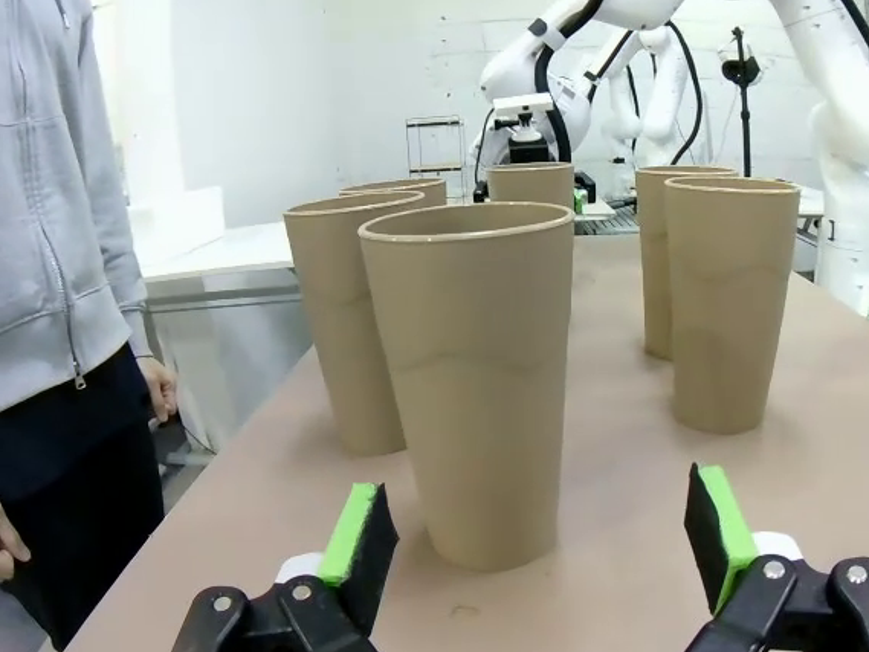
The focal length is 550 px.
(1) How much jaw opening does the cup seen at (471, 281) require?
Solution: It measures about 6.9 centimeters.
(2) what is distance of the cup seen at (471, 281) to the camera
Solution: It's roughly 18.6 centimeters from the lens.
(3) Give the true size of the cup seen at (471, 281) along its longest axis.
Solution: Probably 17.1 centimeters.
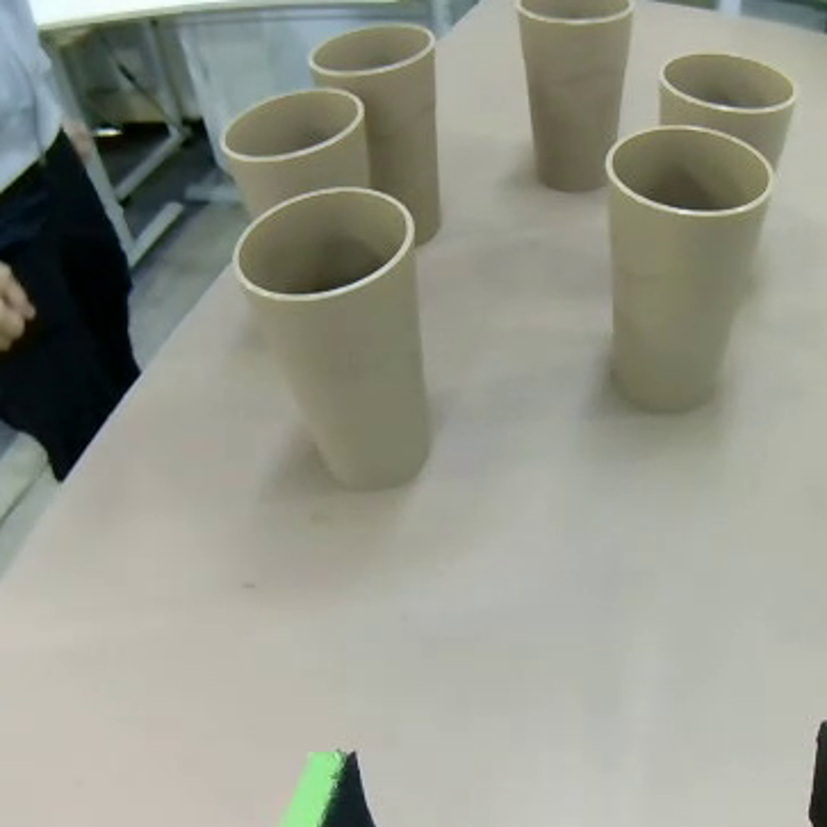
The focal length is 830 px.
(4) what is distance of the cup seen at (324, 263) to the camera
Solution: It's roughly 42.4 centimeters from the lens.
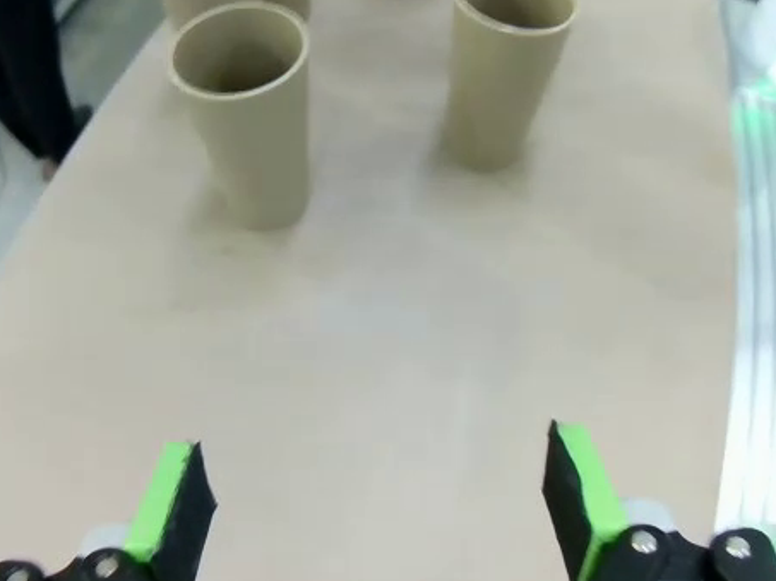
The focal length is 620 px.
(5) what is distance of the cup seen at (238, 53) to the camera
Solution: It's roughly 41.4 centimeters from the lens.
